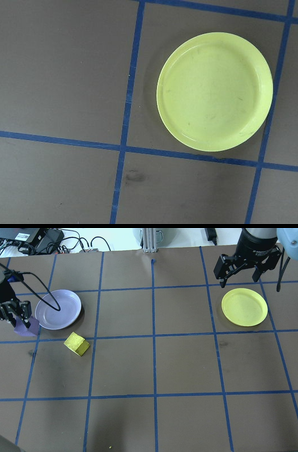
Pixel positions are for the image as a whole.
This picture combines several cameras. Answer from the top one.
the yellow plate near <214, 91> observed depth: 43 cm
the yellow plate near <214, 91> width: 19 cm
